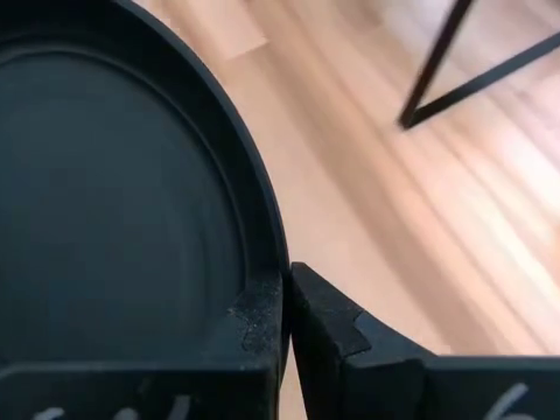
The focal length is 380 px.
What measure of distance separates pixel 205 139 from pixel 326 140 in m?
0.186

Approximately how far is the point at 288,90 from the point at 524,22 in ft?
0.701

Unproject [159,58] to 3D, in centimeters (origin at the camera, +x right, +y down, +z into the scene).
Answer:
(-3.6, -4.5, 10.9)

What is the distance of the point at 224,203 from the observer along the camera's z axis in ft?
0.387

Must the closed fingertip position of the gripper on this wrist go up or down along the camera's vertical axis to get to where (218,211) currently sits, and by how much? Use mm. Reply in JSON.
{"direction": "up", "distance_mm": 19}

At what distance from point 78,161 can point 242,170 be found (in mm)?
57

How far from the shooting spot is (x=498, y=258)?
0.847 feet

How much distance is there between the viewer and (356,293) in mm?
247

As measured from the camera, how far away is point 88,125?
0.394 ft

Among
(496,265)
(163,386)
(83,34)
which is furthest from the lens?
(496,265)

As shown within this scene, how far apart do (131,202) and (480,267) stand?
0.744 feet

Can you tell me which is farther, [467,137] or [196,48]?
[196,48]

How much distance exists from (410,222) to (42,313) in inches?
8.81

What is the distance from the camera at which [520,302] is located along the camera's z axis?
9.73 inches

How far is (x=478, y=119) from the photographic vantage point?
300 mm

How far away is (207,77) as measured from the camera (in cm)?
10.4

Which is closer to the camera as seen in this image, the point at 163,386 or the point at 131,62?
the point at 163,386

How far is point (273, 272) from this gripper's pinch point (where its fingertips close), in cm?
1.0

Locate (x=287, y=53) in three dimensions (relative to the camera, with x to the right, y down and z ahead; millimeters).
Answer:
(6, -133, 324)

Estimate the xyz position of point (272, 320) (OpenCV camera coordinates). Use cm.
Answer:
(-0.2, 2.0, 7.0)

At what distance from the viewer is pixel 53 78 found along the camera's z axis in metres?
0.118

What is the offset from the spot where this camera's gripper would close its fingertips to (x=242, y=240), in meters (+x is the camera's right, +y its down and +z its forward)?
(-0.014, -0.010, 0.008)

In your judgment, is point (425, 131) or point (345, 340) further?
point (425, 131)

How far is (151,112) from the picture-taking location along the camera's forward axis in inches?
4.64

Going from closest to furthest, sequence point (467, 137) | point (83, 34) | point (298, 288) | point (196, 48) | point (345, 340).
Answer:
point (345, 340)
point (298, 288)
point (83, 34)
point (467, 137)
point (196, 48)

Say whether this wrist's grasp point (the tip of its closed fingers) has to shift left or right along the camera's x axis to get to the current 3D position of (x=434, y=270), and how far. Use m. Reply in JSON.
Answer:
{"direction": "right", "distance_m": 0.098}

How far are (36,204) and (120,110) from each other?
4.5 centimetres
